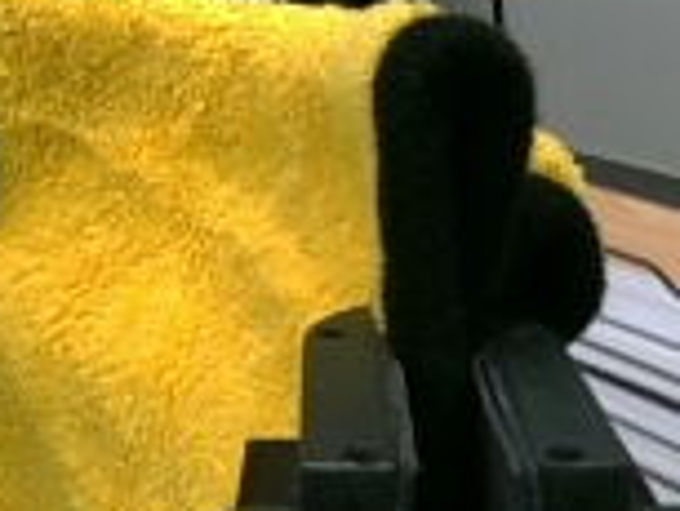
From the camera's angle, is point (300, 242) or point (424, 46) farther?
point (300, 242)

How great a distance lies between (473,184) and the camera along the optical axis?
9.8 cm

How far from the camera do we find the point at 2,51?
0.168 m

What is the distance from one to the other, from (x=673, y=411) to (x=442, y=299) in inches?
13.72

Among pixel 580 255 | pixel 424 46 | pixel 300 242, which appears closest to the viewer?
pixel 424 46

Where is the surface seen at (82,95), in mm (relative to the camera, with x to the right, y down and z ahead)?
(-44, -27, 167)

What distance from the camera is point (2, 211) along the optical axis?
0.175m

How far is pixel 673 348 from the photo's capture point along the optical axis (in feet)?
1.466

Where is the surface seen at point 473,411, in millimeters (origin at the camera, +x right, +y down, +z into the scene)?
(13, 15, 93)

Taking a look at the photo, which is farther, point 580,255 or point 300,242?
point 300,242

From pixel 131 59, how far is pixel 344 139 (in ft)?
0.156

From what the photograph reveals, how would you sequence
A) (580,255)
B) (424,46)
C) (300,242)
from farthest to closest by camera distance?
(300,242) > (580,255) > (424,46)

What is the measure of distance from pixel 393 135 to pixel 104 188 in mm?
86

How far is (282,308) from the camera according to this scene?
15.1 cm

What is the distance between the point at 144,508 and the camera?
0.514ft

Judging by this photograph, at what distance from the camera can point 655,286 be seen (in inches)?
19.39

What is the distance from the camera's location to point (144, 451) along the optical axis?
15.7 cm

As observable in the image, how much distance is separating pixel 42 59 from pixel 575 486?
0.414 ft

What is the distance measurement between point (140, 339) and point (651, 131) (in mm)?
1627

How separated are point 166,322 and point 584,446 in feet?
0.314

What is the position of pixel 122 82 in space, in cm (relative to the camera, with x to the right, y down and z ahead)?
(-3.6, -2.9, 16.4)

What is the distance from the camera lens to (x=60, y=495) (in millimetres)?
167
